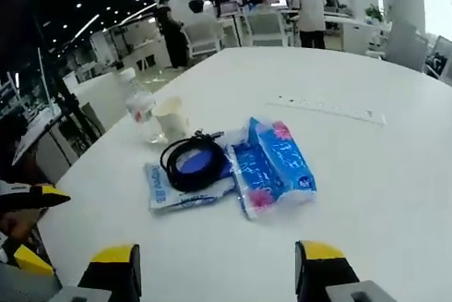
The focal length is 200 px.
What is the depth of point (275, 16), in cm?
166.6
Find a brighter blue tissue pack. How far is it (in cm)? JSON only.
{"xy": [271, 173], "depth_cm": 23.9}
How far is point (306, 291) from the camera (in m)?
0.069
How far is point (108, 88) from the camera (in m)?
1.663
